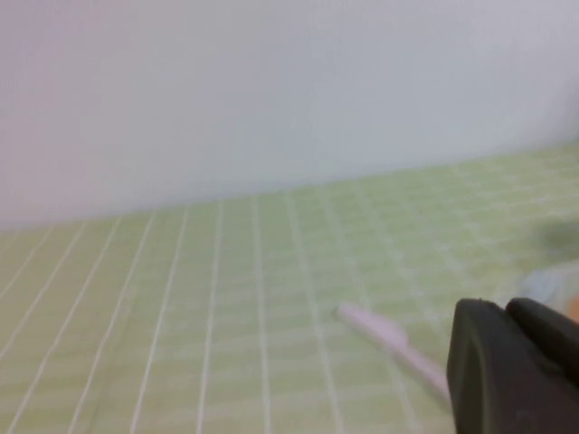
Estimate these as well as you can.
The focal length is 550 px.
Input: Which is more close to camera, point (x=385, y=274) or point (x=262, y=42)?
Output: point (x=385, y=274)
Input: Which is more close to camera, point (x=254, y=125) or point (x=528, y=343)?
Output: point (x=528, y=343)
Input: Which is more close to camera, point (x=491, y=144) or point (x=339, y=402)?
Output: point (x=339, y=402)
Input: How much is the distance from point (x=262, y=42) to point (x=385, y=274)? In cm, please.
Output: 30
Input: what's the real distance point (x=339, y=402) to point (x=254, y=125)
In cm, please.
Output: 40
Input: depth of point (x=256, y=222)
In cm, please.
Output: 64
